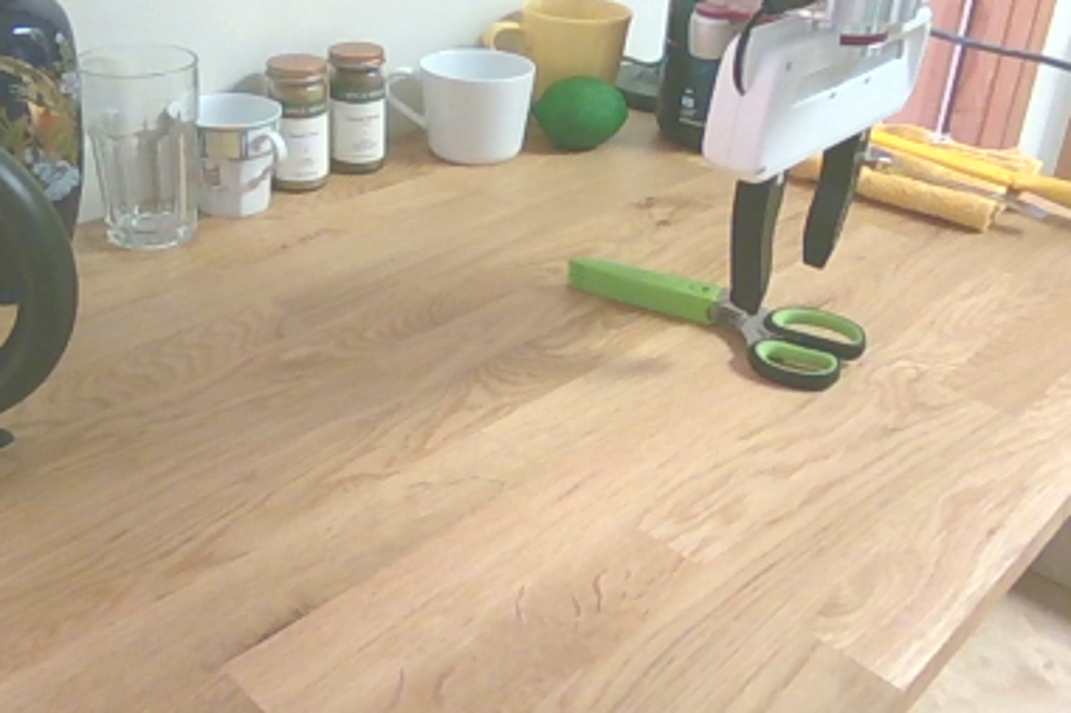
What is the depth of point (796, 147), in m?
0.60
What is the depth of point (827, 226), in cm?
70.9
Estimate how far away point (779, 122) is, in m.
0.58
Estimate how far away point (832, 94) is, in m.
0.61
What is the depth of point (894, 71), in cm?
67.1
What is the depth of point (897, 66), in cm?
67.1
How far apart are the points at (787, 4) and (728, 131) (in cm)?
7.2
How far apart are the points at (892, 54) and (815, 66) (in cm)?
10.1
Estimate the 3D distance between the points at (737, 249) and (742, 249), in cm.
0.4
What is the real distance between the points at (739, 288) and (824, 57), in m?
0.15
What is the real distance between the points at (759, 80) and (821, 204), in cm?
17.7
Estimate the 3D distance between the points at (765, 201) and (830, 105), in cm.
6.5
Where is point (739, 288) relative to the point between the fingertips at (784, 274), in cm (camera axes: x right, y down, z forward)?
-3.6, 0.8, -3.1
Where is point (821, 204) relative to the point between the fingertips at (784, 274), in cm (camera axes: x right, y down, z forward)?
2.7, -4.5, 1.3
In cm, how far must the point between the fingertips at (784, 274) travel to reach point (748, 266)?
5.6
